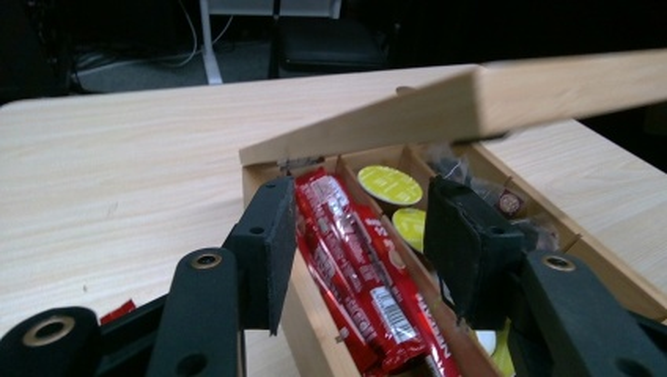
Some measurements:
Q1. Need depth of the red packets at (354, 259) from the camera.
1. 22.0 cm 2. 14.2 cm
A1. 1

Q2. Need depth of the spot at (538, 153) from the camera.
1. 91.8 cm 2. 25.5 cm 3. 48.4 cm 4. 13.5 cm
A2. 3

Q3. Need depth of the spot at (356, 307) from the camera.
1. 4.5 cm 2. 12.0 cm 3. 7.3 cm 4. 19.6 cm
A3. 4

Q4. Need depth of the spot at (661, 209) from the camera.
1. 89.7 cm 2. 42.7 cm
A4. 2

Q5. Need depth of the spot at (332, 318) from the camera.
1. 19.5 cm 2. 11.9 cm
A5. 1

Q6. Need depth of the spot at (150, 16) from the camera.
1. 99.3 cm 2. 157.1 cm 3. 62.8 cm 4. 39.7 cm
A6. 2

